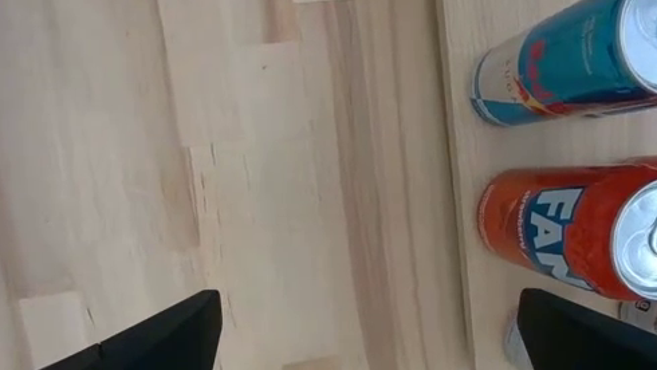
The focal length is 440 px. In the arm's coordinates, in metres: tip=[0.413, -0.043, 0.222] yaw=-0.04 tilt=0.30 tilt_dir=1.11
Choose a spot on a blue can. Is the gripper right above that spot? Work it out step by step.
Blue can: at (640, 44)
Going straight down, the gripper lands at: (309, 230)
Offset right in the picture ≈ 0.112 m
Offset up in the picture ≈ 0.085 m
Picture right, in the arm's axes = (cos(yaw), sin(yaw)) = (cos(-0.04), sin(-0.04)) = (0.999, -0.040)
Picture up, in the arm's axes = (-sin(yaw), cos(yaw)) = (0.040, 0.999)
Move = offset right * picture right + offset up * picture up = 0.112 * (0.999, -0.040) + 0.085 * (0.040, 0.999) = (0.115, 0.080) m
Goal = tip + move = (0.413, -0.043) + (0.115, 0.080) = (0.528, 0.037) m
Distance to move = sqrt(0.115^2 + 0.080^2) = 0.140 m
Lined up (within 0.02 m)? 0.140 >= 0.02, so no
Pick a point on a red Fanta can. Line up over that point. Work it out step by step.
Red Fanta can: at (610, 227)
Going straight down, the gripper lands at: (309, 230)
Offset right in the picture ≈ 0.118 m
Offset up in the picture ≈ 0.014 m
Picture right, in the arm's axes = (cos(yaw), sin(yaw)) = (cos(-0.04), sin(-0.04)) = (0.999, -0.040)
Picture up, in the arm's axes = (-sin(yaw), cos(yaw)) = (0.040, 0.999)
Move = offset right * picture right + offset up * picture up = 0.118 * (0.999, -0.040) + 0.014 * (0.040, 0.999) = (0.118, 0.009) m
Goal = tip + move = (0.413, -0.043) + (0.118, 0.009) = (0.531, -0.034) m
Distance to move = sqrt(0.118^2 + 0.009^2) = 0.118 m
Already lined up (within 0.02 m)? 0.118 >= 0.02, so no
